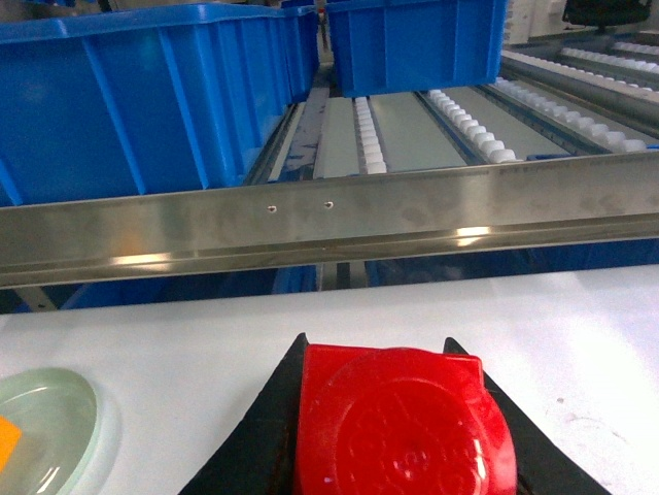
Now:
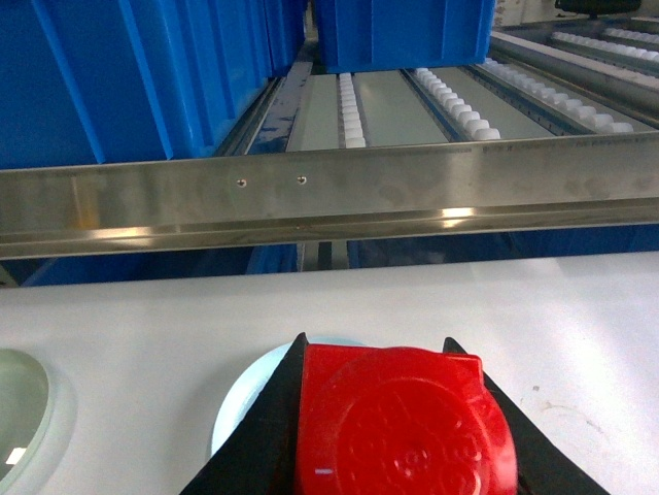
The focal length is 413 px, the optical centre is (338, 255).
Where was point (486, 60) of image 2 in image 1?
[497, 79]
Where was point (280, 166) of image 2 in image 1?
[308, 192]
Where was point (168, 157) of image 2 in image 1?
[204, 186]
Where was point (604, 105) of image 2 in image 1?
[616, 121]
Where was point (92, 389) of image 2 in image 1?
[133, 406]
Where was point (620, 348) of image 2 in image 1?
[643, 359]
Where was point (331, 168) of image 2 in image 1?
[355, 193]
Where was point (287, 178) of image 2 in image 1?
[315, 203]
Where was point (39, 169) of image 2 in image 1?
[87, 201]
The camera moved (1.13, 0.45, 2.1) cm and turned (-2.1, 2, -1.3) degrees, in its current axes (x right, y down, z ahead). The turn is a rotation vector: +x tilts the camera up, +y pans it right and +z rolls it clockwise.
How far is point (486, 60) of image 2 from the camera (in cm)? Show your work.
In image 1: (497, 79)
Lens distortion: small
Corrected for the turn = (497, 79) rotated by (2.1, -2, 1.3) degrees = (487, 67)
Disparity in y = 67 - 60 = 7 px, too small to triangulate
Depth by eye ≈ 82.0 cm
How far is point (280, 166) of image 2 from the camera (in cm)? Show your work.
In image 1: (308, 192)
Lens distortion: small
Corrected for the turn = (308, 192) rotated by (2.1, -2, 1.3) degrees = (295, 175)
Disparity in x = 295 - 280 = 15 px
Pixels from centre = 295 - 338 = -43 px
Depth = (focal length × move right - pixels from centre × move ahead) / disparity = (413 × 1.13 - (-43) × 2.1) / 15 = (466.69 - (-90.3)) / 15 = 556.99 / 15 = 37.1 cm
